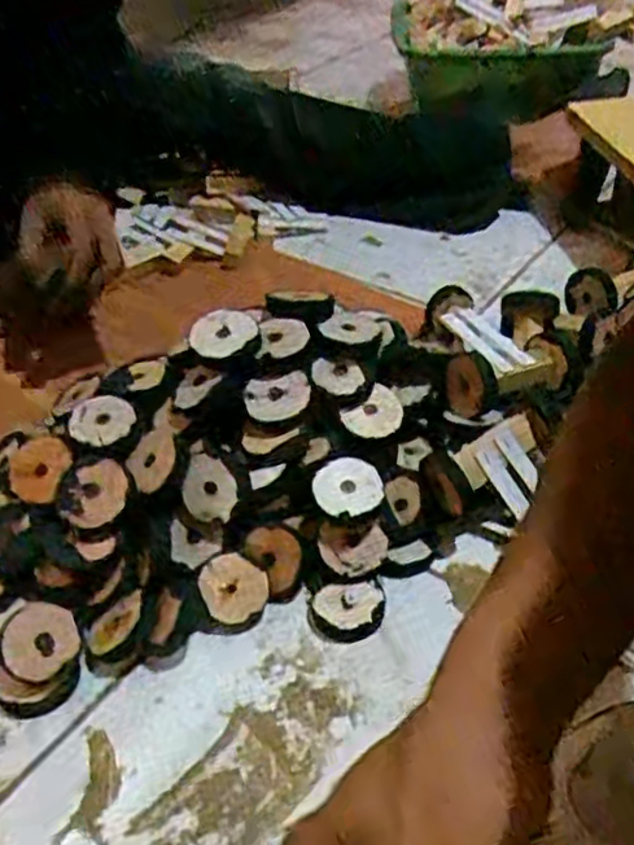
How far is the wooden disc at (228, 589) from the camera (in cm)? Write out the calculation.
Opposite edges: (232, 552), (232, 628)
Actual size ~ 5.2 cm
Apparent size = 628 - 552 = 76 px
Focal length ~ 830 px
Distance = focal length * actual size / apparent size = 830 * 5.2 / 76 = 56.8 cm
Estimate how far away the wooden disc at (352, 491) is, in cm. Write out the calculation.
Opposite edges: (311, 487), (383, 487)
Actual size ~ 5.1 cm
Apparent size = 383 - 311 = 72 px
Distance = focal length * actual size / apparent size = 830 * 5.1 / 72 = 58.8 cm
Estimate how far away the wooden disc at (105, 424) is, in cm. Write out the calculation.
Opposite edges: (67, 421), (137, 421)
Actual size ~ 4.9 cm
Apparent size = 137 - 67 = 70 px
Distance = focal length * actual size / apparent size = 830 * 4.9 / 70 = 58.1 cm
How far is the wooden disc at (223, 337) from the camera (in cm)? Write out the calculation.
Opposite edges: (187, 335), (259, 335)
Actual size ~ 5.1 cm
Apparent size = 259 - 187 = 72 px
Distance = focal length * actual size / apparent size = 830 * 5.1 / 72 = 58.8 cm
